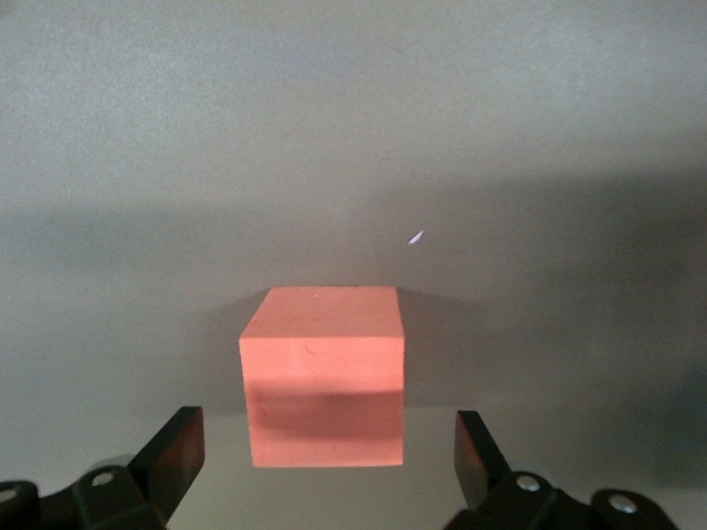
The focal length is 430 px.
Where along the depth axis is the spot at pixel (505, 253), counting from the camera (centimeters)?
21 cm.
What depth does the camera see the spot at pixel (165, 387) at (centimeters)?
23 cm.
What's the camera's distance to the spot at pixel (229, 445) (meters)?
0.24 m.
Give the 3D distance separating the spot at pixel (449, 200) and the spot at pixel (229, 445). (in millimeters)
180 mm.
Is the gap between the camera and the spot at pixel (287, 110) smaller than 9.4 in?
Yes.
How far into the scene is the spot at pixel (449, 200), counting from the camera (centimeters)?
20 cm.
